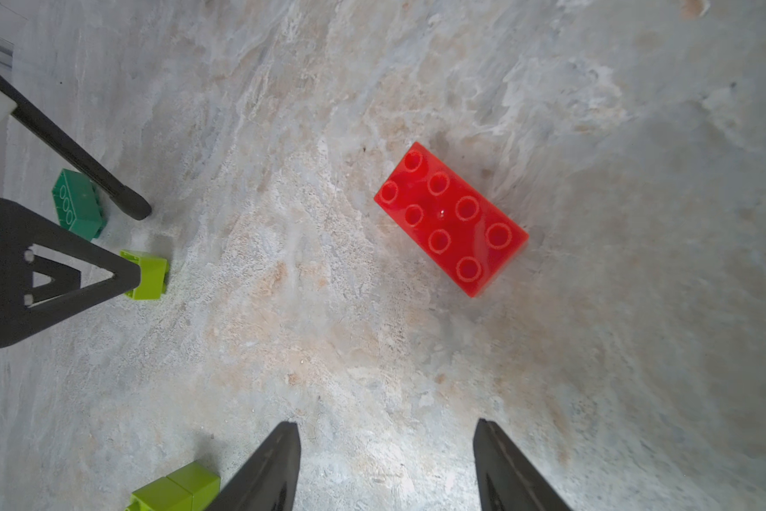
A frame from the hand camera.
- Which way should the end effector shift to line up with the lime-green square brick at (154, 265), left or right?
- Left
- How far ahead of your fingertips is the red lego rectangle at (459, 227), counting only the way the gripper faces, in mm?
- 55mm
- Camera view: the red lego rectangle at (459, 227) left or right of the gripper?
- Right
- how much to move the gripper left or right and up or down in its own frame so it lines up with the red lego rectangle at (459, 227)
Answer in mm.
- Right: 31mm; up: 47mm
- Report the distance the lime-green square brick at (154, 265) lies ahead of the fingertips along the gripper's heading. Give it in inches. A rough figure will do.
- 6in
